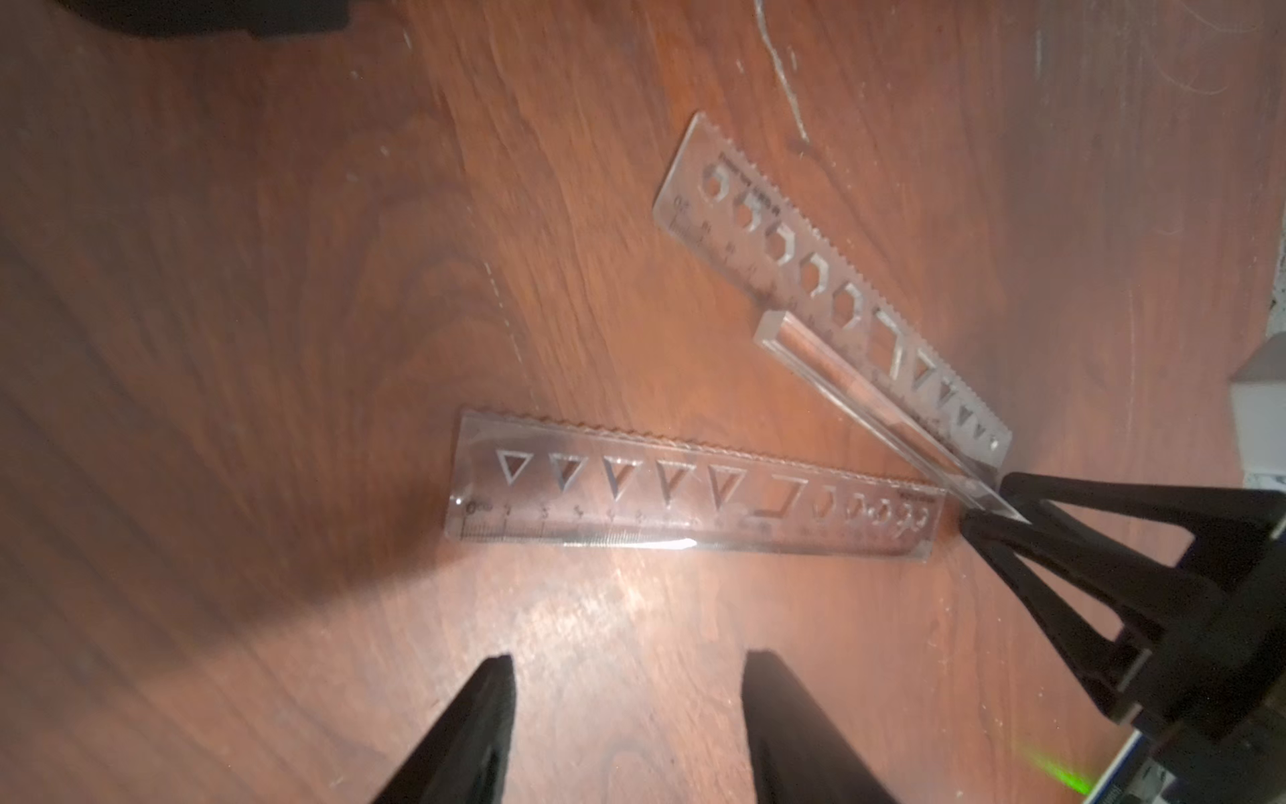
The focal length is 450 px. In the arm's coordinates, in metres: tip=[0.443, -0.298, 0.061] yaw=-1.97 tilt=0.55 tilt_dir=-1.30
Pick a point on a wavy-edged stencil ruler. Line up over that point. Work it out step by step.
Wavy-edged stencil ruler: at (551, 484)
Spot straight below the gripper: (574, 573)
Offset right in the image ≈ -0.007 m
Offset up in the image ≈ 0.026 m
Image right, in the arm's axes = (cos(yaw), sin(yaw)) = (cos(-1.97), sin(-1.97)) = (-0.389, -0.921)
Image up, in the arm's axes = (-sin(yaw), cos(yaw)) = (0.921, -0.389)
Move = offset right * image right + offset up * image up = -0.007 * (-0.389, -0.921) + 0.026 * (0.921, -0.389) = (0.027, -0.004) m
New position = tip + move = (0.443, -0.298) + (0.027, -0.004) = (0.470, -0.302) m
Distance to move = sqrt(0.027^2 + (-0.004)^2) = 0.027 m
Lined up to begin with (within 0.02 m)? 0.027 >= 0.02, so no
